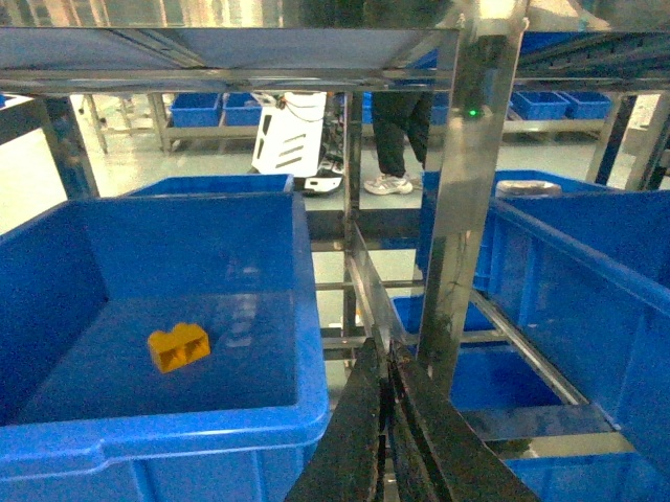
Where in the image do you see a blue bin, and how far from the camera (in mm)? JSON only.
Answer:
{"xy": [158, 424], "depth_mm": 224}

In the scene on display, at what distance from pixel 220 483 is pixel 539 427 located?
1.157 feet

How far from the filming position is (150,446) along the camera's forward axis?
0.22 m

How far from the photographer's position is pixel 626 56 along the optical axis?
1.384 feet

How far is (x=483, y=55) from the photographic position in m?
0.25

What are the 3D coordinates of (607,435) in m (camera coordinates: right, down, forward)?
(0.277, 0.186, 0.442)

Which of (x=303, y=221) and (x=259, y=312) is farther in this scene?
(x=259, y=312)

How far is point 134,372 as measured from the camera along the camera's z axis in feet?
1.75

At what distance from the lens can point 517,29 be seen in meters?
0.24

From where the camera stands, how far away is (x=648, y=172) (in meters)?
1.03

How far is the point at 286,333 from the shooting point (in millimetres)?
603

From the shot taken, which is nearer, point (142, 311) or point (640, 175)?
point (142, 311)

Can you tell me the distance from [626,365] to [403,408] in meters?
0.42

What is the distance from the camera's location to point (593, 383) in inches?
18.45

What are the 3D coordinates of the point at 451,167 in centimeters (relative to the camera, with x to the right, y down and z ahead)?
(7.1, -6.1, 28.1)

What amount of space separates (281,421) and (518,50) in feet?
0.83

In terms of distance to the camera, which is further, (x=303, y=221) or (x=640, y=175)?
(x=640, y=175)

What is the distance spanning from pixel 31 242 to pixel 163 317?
0.20 metres
